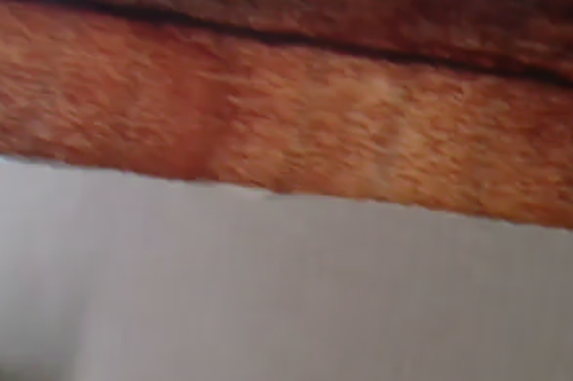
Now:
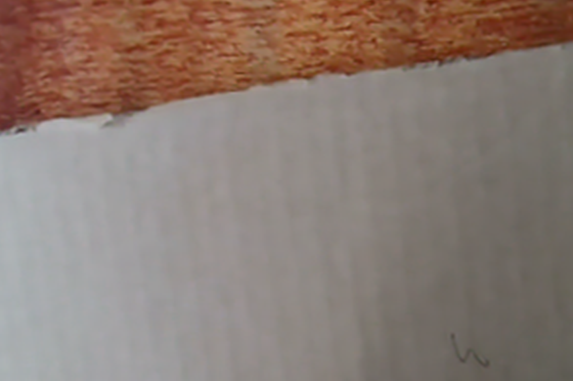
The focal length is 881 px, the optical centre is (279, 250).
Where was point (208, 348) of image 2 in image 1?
[288, 363]
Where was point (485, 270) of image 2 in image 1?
[488, 358]
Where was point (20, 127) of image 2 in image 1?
[204, 183]
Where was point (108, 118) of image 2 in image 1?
[268, 193]
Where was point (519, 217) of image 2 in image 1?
[517, 329]
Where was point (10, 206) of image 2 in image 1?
[179, 232]
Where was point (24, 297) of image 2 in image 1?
[168, 296]
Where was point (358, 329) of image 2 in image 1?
[395, 375]
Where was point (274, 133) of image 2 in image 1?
[374, 234]
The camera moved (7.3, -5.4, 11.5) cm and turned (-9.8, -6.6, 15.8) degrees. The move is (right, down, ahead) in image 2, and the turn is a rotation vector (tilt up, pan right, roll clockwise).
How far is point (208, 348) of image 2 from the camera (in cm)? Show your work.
Same point in image 1: (288, 363)
Lens distortion: small
Corrected for the turn = (288, 363) rotated by (9.8, 6.6, -15.8) degrees = (399, 193)
Disparity in x = 399 − 208 = 191 px
Pixels from centre = 399 − 279 = 120 px
Depth = (focal length × move right − pixels from centre × move ahead) ÷ disparity = (881 × 7.3 − 120 × 11.5) ÷ 191 = (6431.3 − 1380) ÷ 191 = 5051.3 ÷ 191 = 26.4 cm
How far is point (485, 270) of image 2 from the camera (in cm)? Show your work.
Same point in image 1: (488, 358)
Lens distortion: small
Corrected for the turn = (488, 358) rotated by (9.8, 6.6, -15.8) degrees = (599, 132)
Disparity in y = 132 − 270 = -138 px
Pixels from centre = 132 − 250 = -118 px
Depth = (focal length × move down − pixels from centre × move ahead) ÷ disparity = (881 × (-5.4) − (-118) × 11.5) ÷ (-138) = (-4757.4 − (-1357)) ÷ (-138) = -3400.4 ÷ (-138) = 24.6 cm
